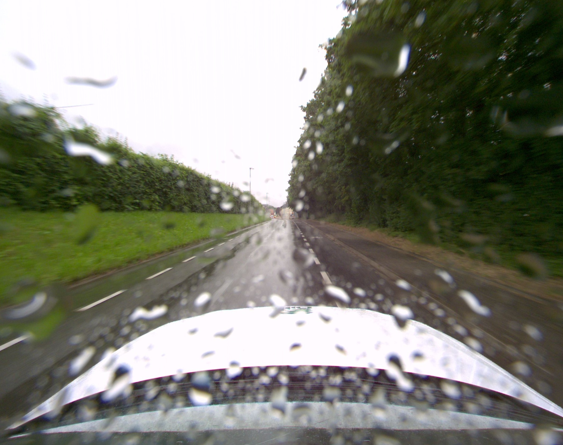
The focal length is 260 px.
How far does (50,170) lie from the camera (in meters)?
8.55

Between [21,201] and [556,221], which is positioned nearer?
[556,221]

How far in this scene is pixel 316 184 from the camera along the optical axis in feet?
82.9

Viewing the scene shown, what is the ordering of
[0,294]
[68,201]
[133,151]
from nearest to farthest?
[0,294] < [68,201] < [133,151]

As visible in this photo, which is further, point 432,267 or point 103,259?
point 103,259

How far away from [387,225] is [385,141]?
5913 mm

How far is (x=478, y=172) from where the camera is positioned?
18.7 ft

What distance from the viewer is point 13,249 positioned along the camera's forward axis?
225 inches

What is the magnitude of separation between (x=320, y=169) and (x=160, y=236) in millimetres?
19030

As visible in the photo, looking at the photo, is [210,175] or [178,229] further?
[210,175]

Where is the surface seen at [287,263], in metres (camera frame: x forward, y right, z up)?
(7.67, 0.18, -1.16)

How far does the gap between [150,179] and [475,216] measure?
14.9 metres

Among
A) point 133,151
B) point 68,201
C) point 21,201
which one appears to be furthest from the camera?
point 133,151

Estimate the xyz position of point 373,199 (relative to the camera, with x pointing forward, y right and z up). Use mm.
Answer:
(14529, 5274, 1322)

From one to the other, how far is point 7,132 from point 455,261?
41.7 feet

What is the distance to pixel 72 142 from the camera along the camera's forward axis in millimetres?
9419

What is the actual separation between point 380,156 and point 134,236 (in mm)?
10171

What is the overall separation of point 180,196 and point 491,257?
17.8 meters

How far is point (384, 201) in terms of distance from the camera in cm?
1361

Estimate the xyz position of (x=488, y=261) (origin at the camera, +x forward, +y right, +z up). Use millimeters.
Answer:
(6063, 4922, -905)

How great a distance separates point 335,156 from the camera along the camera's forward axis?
1370 cm

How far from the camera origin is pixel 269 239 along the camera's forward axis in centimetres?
1438

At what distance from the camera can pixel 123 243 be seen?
868cm
